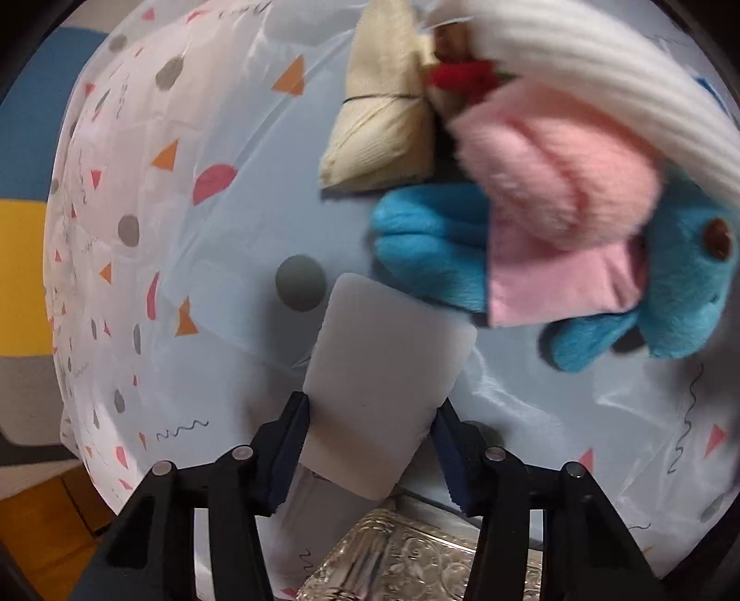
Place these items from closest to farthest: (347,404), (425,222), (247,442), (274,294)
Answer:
1. (425,222)
2. (347,404)
3. (274,294)
4. (247,442)

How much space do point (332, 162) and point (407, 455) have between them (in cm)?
12.1

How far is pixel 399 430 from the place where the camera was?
106 millimetres

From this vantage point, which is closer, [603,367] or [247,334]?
[603,367]

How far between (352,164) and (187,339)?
0.479ft

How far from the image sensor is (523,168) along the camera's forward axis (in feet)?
0.147

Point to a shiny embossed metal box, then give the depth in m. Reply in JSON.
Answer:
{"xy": [416, 564], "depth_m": 0.083}

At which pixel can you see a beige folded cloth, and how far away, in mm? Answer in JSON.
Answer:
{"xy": [383, 134], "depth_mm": 81}

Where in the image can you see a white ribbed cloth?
[577, 60]

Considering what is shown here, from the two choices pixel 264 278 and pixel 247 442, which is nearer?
pixel 264 278

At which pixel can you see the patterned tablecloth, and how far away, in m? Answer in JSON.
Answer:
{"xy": [184, 230], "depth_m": 0.148}

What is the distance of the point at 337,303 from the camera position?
10.6 cm

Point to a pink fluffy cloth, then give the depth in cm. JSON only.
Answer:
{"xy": [555, 184], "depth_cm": 4.3}

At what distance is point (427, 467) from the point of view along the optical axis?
0.120 meters

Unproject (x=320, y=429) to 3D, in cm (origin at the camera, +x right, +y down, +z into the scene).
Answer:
(-2.0, 4.6, 11.6)

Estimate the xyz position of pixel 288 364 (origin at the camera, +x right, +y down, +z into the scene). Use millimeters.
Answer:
(-38, 21, 134)

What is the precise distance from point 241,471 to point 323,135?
14.1cm

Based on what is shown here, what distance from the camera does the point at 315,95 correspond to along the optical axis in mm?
111

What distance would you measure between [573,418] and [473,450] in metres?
0.061

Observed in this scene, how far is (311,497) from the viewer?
0.145m

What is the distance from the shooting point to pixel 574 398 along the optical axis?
0.312 feet

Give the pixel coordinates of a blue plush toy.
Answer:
(684, 296)

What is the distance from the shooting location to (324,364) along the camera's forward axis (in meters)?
0.111
